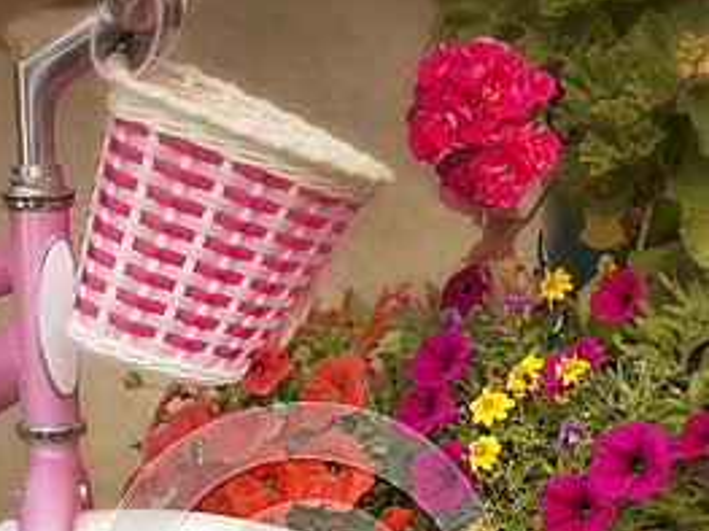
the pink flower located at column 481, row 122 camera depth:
1.61 meters.
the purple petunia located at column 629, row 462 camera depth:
1.61 meters.
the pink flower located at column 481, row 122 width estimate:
0.10 meters.
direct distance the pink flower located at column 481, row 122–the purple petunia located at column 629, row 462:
0.25 meters.
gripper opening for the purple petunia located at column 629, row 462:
0.06 meters.
